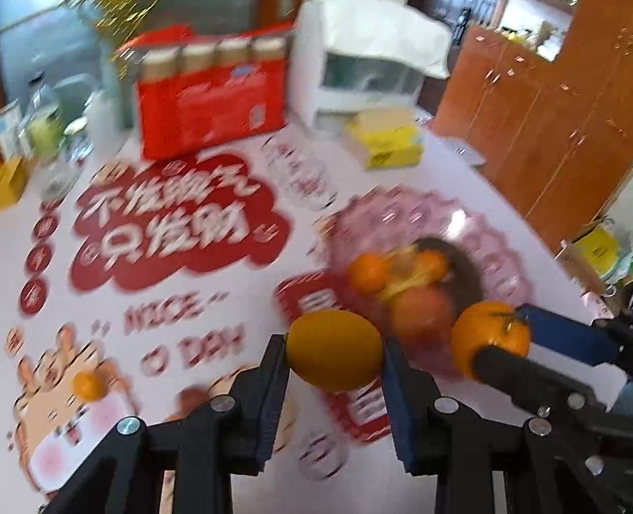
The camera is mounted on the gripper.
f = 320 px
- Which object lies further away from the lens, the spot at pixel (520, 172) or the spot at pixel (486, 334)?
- The spot at pixel (520, 172).
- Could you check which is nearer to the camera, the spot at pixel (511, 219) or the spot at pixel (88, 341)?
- The spot at pixel (88, 341).
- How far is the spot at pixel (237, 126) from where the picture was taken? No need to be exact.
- Around 53 cm.
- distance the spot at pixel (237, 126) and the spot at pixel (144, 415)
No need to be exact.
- Around 48 cm.
